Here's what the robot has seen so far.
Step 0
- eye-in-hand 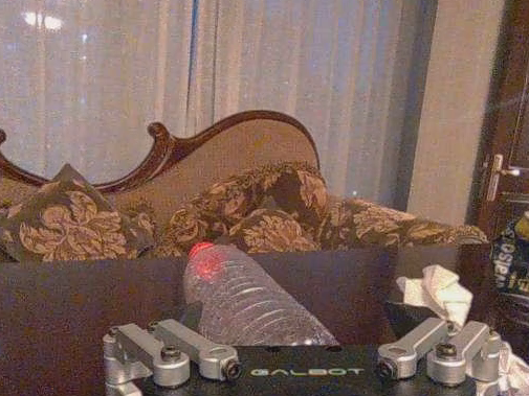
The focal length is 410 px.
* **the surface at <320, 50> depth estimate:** 9.0 ft
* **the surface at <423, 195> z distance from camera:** 8.3 ft
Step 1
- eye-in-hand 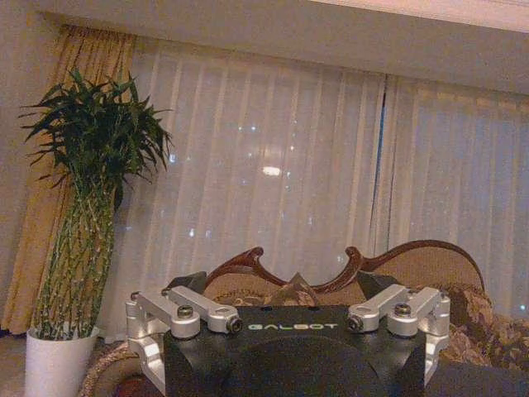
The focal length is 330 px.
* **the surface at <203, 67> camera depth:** 8.7 ft
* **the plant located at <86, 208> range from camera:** 5.8 ft
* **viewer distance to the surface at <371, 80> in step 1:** 8.8 ft
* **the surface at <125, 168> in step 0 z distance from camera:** 7.5 ft
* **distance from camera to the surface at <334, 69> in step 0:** 9.2 ft
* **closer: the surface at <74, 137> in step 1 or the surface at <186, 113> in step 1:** the surface at <74, 137> in step 1
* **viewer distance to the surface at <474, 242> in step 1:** 8.6 ft
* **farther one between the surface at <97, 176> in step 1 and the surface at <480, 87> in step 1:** the surface at <480, 87> in step 1
